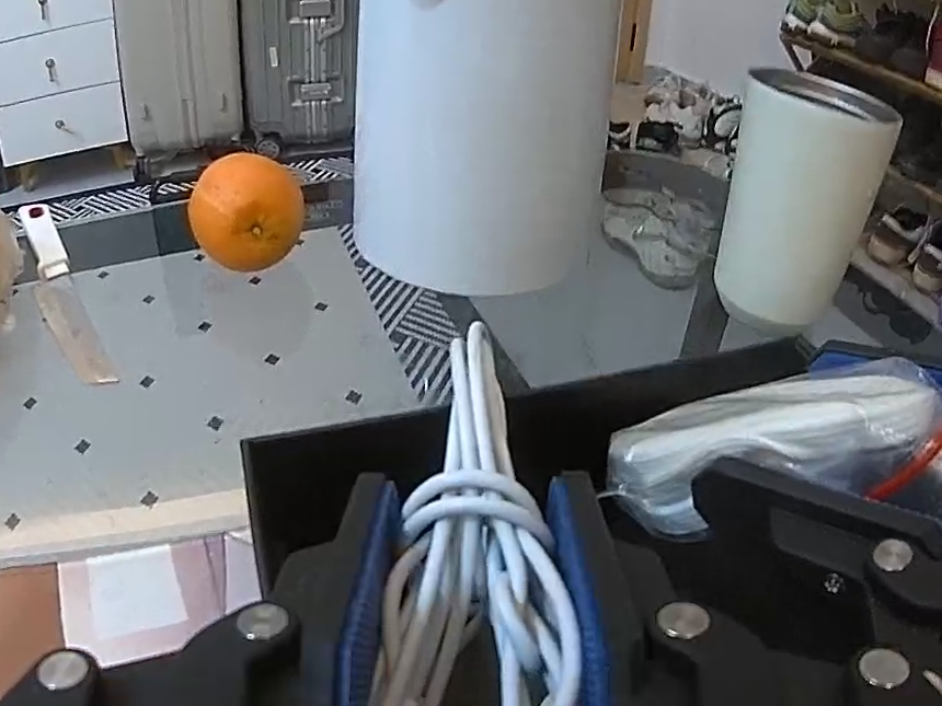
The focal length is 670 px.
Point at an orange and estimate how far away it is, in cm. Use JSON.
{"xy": [245, 206], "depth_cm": 32.5}
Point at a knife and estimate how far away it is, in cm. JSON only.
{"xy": [56, 300], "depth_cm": 32.2}
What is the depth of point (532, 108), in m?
0.311
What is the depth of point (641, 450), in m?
0.141
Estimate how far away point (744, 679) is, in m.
0.066
